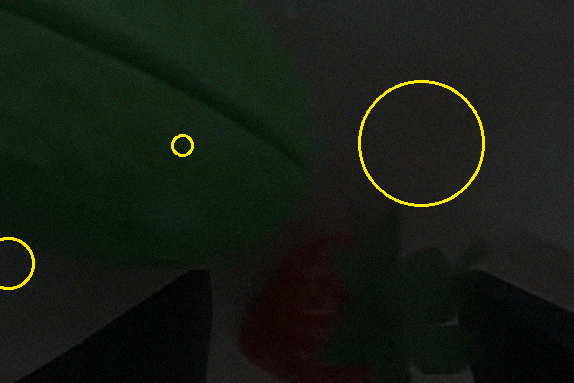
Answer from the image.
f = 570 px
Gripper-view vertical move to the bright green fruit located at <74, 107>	up
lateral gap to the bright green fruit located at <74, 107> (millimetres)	38 to the left
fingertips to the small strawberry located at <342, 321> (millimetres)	10
